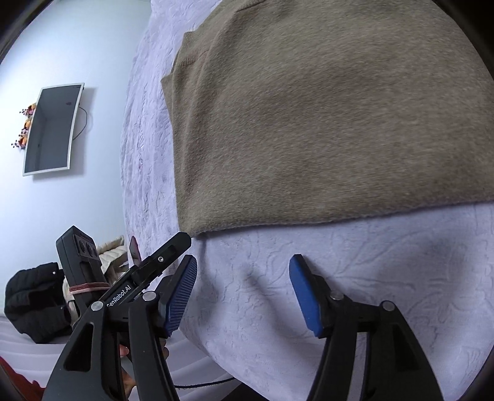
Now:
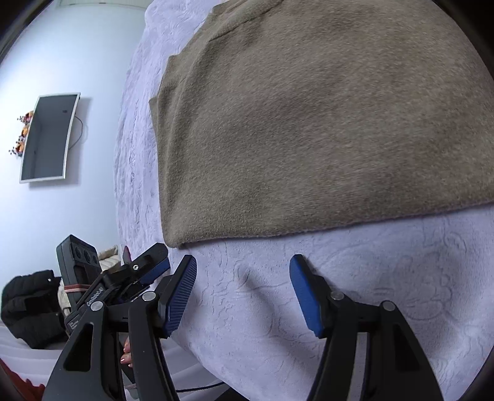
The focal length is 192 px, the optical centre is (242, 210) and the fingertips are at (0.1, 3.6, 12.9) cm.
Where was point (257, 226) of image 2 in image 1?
[305, 211]
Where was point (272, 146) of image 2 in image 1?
[321, 119]
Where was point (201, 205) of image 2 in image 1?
[231, 187]
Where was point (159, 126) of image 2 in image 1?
[175, 102]
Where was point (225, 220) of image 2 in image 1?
[264, 203]
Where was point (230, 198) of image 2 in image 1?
[271, 177]
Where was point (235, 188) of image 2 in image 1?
[277, 166]
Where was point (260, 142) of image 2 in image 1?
[307, 114]
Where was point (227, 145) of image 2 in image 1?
[264, 118]
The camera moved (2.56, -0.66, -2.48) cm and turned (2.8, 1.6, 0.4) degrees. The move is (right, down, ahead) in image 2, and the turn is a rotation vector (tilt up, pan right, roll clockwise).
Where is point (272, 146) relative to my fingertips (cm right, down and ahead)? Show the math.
Same point in image 1: (321, 119)
Lens distortion: too large to triangulate
Depth ≈ 12.2 cm
Right of the camera ≈ 2.0 cm
Down from the camera ≈ -4.3 cm
From the fingertips = (right, down, depth) − fingertips = (2.0, -4.3, 12.2) − (0.1, 3.6, 12.9) = (1.9, -7.9, -0.7) cm
Between the fingers? no
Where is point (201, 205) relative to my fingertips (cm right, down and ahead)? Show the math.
Same point in image 1: (231, 187)
Lens distortion: small
Without the rotation = (231, 187) rotated by (-2.8, -1.6, -0.4) degrees = (226, 197)
Shift in x = 226 − 201 = 25 px
Pixels from centre = 226 − 242 = -16 px
Depth = (focal length × move right − pixels from centre × move ahead) ÷ shift = (192 × 2.56 − (-16) × (-2.48)) ÷ 25 = (491.52 − 39.68) ÷ 25 = 451.84 ÷ 25 = 18.1 cm
Right of the camera = (x − centre x) × depth ÷ focal length = (201 − 242) × 18.1 ÷ 192 = -3.9 cm
Down from the camera = (y − centre y) × depth ÷ focal length = (205 − 210) × 18.1 ÷ 192 = -0.5 cm
From the fingertips = (right, down, depth) − fingertips = (-3.9, -0.5, 18.1) − (0.1, 3.6, 12.9) = (-4.0, -4.1, 5.2) cm
Between the fingers? no
